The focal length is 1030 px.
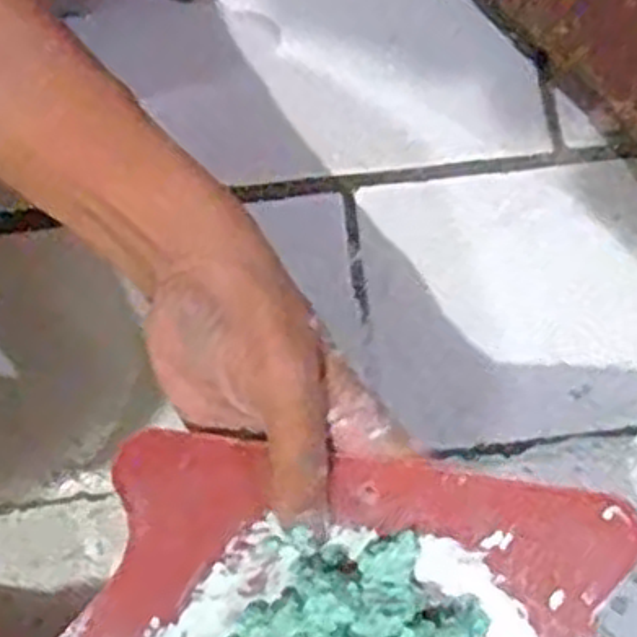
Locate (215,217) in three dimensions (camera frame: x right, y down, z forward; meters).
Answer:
(-0.035, -0.034, 0.362)

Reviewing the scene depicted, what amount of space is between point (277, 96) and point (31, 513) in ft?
0.77

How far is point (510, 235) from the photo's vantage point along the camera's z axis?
0.49 meters

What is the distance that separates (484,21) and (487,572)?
0.30m

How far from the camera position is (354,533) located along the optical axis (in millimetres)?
340

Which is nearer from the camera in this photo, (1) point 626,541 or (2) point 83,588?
(1) point 626,541

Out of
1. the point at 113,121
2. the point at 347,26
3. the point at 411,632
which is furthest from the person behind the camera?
the point at 347,26

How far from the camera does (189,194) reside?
0.36m

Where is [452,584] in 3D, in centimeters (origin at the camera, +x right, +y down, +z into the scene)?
(4.4, 8.7, 32.9)

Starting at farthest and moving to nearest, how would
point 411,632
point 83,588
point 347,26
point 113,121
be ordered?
point 347,26 → point 83,588 → point 113,121 → point 411,632

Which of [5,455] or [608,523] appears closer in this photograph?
[608,523]

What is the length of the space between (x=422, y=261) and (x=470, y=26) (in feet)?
0.42

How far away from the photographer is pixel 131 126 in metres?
0.36

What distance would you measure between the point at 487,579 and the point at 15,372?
26.5 centimetres

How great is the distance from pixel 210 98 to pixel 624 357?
0.780 ft

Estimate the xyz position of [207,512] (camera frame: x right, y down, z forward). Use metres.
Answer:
(-0.039, 0.067, 0.352)

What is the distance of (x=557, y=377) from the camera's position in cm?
48.9

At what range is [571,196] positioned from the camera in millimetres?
490

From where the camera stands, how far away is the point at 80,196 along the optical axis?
14.26 inches

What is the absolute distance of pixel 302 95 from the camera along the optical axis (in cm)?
51.4

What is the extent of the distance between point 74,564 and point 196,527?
0.16 meters

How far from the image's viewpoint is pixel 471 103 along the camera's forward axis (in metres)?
0.51

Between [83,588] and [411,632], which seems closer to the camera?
[411,632]
